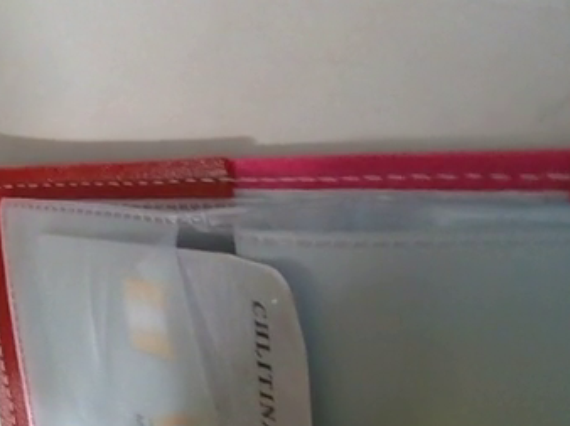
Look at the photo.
> How far away from the viewer does the open red card holder at pixel column 98, row 184 sit in centimeters? A rough figure will do.
Roughly 11 cm from the viewpoint.
> Estimate how far from the lens the spot at pixel column 98, row 47 is. (in centimeters) A rough figure will do.
That's 11 cm.
> For the log: distance between the pale card at pixel column 223, row 393 and the open red card holder at pixel column 98, row 184 in centimeters? A rough figure will do.
Approximately 4 cm.
> please estimate depth for the pale card at pixel column 223, row 393
(in centimeters) A rough figure will do.
It's 9 cm away.
> Depth of the spot at pixel column 462, row 54 from the viewer in centimeters? A rough figure will do.
Somewhere near 8 cm.
